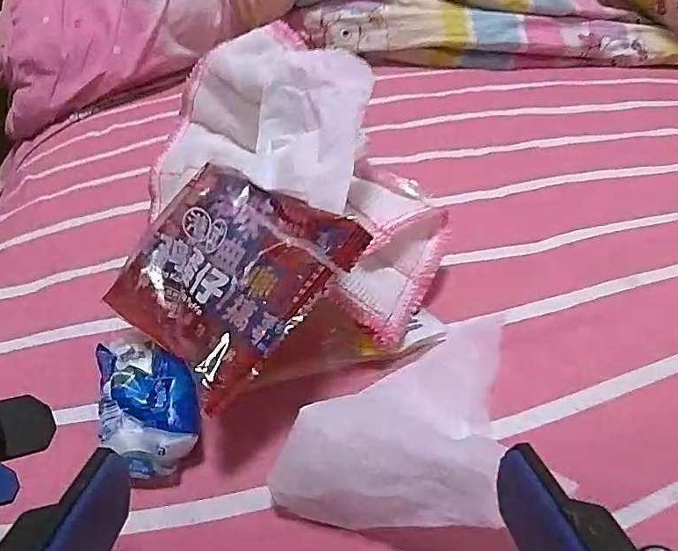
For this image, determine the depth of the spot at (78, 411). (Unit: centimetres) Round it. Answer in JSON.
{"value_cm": 27}
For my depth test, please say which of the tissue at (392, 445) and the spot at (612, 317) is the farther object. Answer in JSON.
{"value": "spot at (612, 317)"}
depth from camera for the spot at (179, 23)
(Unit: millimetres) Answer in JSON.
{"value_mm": 609}
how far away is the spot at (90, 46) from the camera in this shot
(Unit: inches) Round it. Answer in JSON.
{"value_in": 23}
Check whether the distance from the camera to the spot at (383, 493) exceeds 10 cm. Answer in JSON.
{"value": true}
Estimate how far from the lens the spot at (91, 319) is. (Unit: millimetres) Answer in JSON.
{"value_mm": 323}
